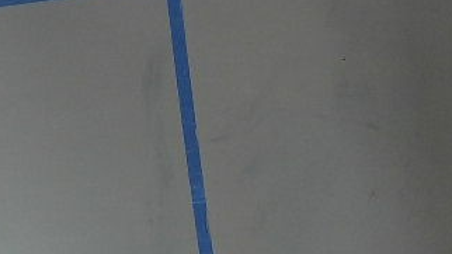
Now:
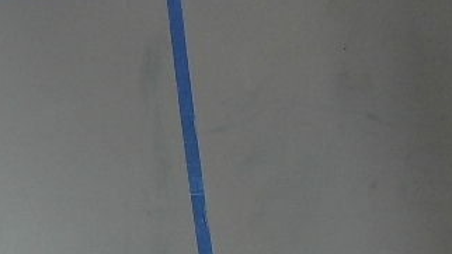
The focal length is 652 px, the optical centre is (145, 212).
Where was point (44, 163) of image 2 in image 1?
[47, 172]
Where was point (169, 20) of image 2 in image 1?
[170, 31]
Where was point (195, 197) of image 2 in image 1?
[197, 205]
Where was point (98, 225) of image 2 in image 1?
[101, 233]
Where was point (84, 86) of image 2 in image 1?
[88, 96]
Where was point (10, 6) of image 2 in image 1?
[14, 17]
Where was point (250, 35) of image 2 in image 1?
[251, 46]
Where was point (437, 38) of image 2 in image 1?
[435, 48]
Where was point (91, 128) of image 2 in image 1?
[94, 137]
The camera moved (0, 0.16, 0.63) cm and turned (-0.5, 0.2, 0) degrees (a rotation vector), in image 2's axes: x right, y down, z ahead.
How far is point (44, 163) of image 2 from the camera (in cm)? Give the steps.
Match in image 1: (47, 172)
Lens distortion: small
Corrected for the turn = (47, 172) rotated by (0.5, -0.2, 0) degrees = (45, 166)
Shift in y = 166 - 163 = 3 px, too small to triangulate
Depth by eye ≈ 45.8 cm
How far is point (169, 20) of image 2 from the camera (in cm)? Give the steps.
Match in image 1: (170, 31)
Lens distortion: small
Corrected for the turn = (170, 31) rotated by (0.5, -0.2, 0) degrees = (168, 25)
Shift in y = 25 - 20 = 5 px, too small to triangulate
Depth by eye ≈ 45.4 cm
